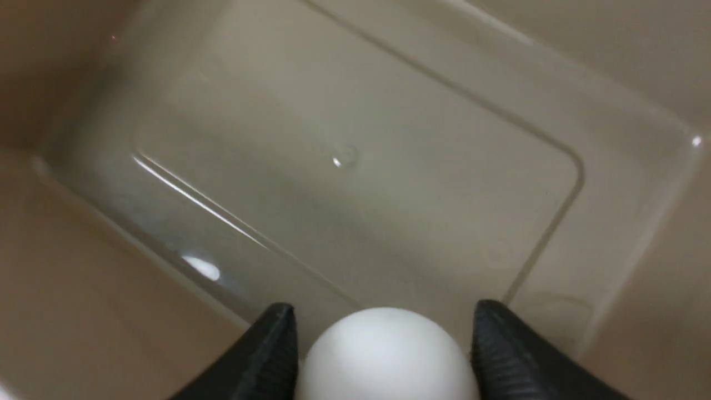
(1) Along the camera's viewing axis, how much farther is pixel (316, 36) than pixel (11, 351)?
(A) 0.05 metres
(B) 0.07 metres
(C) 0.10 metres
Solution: C
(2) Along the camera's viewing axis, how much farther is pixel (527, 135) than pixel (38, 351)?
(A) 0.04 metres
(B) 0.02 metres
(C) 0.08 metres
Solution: C
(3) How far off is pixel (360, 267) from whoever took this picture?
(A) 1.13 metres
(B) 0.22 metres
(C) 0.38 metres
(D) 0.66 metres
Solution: B
